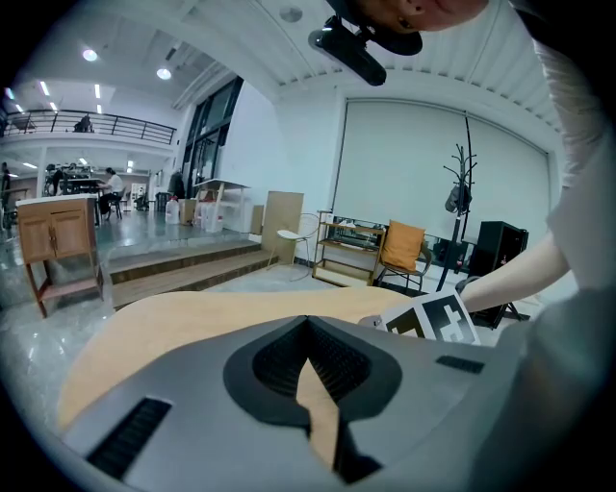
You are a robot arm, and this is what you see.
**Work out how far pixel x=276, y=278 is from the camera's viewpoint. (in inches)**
about 62.0 in

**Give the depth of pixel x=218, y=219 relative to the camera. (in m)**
about 2.035 m

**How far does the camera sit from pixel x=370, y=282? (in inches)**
about 57.6 in

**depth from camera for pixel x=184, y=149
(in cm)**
about 395.7 cm

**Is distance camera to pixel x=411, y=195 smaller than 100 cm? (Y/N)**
N

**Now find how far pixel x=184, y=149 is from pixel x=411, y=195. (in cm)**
about 712.5 cm

